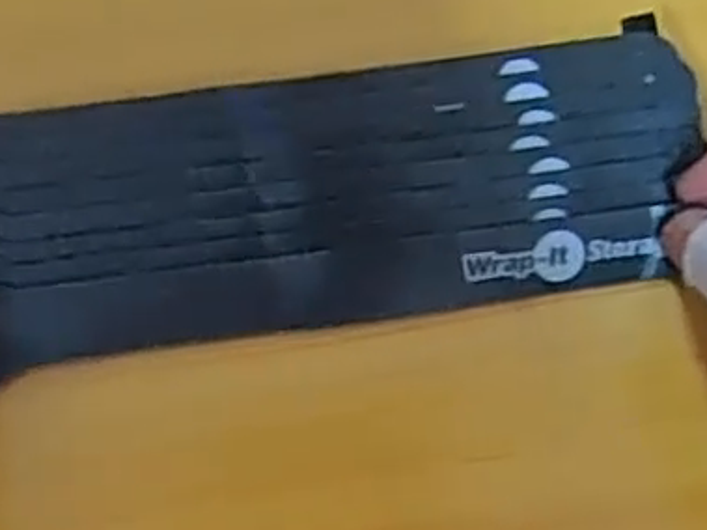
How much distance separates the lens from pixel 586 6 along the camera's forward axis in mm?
306

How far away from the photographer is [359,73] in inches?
11.60

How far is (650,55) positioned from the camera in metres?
0.302

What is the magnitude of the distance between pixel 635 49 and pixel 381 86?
6.8 cm

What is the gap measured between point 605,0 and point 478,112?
0.159 feet

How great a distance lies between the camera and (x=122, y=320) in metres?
0.284

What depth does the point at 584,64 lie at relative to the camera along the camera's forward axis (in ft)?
0.982

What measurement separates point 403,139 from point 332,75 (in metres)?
0.025

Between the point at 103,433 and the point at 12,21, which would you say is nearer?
the point at 103,433

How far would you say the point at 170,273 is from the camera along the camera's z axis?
286 millimetres

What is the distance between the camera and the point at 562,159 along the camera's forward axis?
0.955 ft

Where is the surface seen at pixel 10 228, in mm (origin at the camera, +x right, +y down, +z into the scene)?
(-85, -9, 276)

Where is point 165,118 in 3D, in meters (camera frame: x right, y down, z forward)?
(-0.049, -0.038, 0.290)

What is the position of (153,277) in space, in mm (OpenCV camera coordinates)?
(-51, 3, 285)

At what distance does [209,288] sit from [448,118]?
0.076m

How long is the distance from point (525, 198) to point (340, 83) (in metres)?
0.056

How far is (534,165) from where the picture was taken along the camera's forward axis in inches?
11.44

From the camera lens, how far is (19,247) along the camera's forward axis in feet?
0.902

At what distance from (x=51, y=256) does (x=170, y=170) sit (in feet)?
0.123
